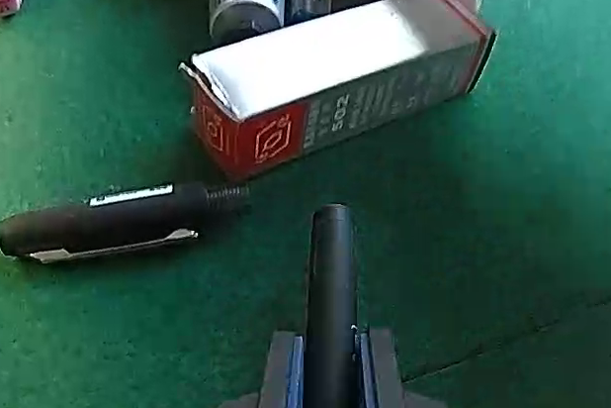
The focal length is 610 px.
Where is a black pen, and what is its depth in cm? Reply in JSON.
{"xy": [168, 213], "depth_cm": 14.8}
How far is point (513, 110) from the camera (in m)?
0.200
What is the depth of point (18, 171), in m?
0.164
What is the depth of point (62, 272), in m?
0.148
